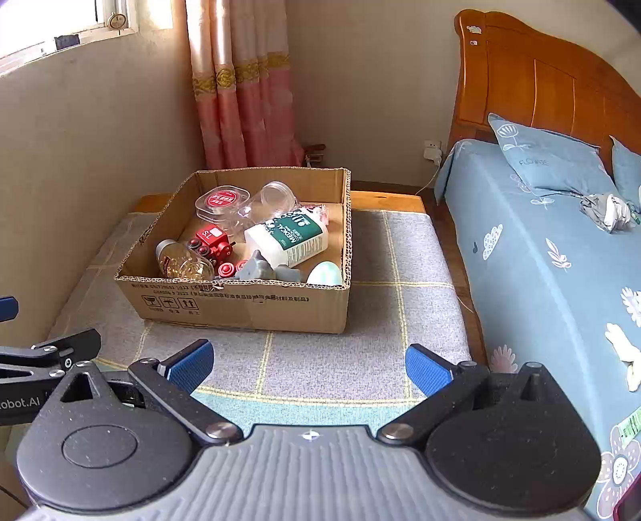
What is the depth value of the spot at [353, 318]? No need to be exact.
0.33 m from the camera.
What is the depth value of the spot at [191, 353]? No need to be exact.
0.11 m from the camera.
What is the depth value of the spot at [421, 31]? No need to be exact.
0.90 m from the camera.
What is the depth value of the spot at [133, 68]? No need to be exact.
0.42 m from the camera.
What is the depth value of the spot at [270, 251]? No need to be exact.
0.32 m from the camera.
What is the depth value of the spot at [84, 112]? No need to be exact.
0.33 m from the camera.
